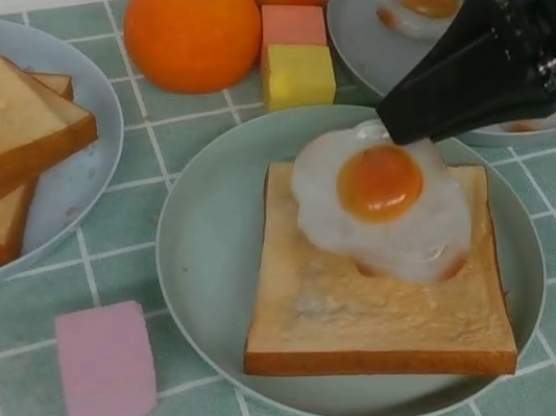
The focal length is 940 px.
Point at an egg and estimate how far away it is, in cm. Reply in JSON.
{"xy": [383, 201], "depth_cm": 42.1}
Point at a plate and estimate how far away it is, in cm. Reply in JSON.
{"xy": [204, 252], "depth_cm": 47.2}
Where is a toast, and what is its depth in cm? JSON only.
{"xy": [372, 316], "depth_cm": 40.2}
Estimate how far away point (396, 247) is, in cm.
41.2
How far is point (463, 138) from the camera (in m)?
0.56
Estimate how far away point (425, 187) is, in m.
0.43
